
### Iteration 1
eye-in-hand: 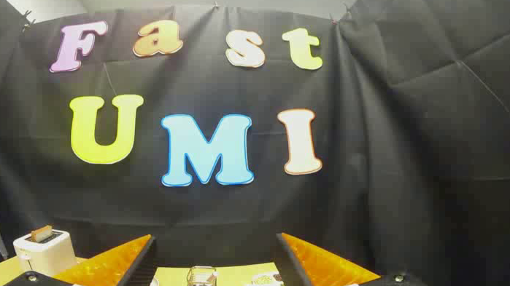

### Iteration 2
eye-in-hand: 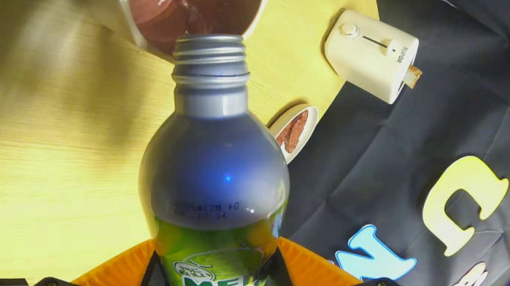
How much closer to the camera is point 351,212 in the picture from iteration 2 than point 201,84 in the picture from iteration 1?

218 millimeters

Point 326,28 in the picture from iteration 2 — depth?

407 millimeters

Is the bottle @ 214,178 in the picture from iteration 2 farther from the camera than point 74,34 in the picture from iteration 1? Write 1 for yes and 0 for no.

0

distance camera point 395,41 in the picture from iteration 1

770 millimeters

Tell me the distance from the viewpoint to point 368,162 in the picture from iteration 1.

899 millimeters

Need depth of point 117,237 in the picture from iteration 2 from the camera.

354 millimeters

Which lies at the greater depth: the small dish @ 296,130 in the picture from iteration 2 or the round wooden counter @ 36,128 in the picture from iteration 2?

the small dish

